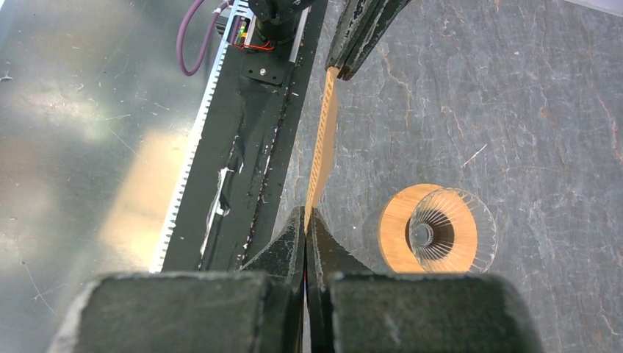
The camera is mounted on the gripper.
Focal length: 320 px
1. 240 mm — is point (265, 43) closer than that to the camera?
No
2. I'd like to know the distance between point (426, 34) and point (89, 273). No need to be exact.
680 mm
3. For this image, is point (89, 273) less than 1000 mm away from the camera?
Yes
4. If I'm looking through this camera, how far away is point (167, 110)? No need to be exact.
499 mm
